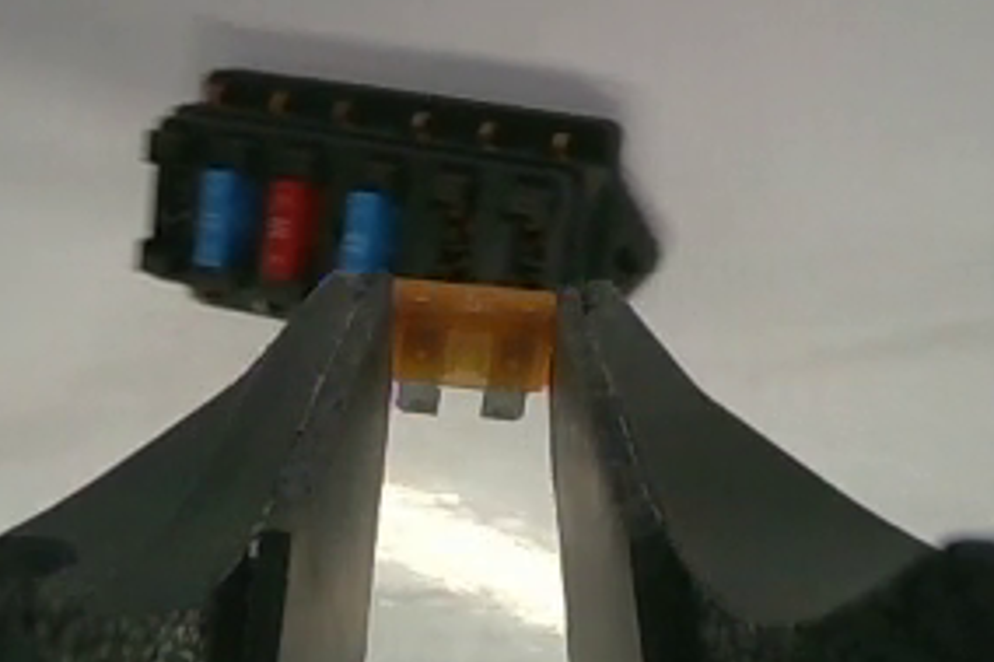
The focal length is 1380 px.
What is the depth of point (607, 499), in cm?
8.7
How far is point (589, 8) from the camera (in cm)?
27.7
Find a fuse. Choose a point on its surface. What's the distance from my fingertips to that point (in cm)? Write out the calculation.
Where the fingertips would meet: at (444, 309), depth ≈ 14.9 cm
Fuse: at (288, 229), depth ≈ 26.5 cm
Ahead = object depth − fingertip depth = 26.5 − 14.9 = 11.6 cm
Right of the fingertips ≈ -3.4 cm
Down from the fingertips ≈ -0.1 cm
Straight-line distance = √(ahead² + right² + down²) = √(11.6² + (-3.4)² + (-0.1)²) = 12.1 cm
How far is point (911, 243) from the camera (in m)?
0.258
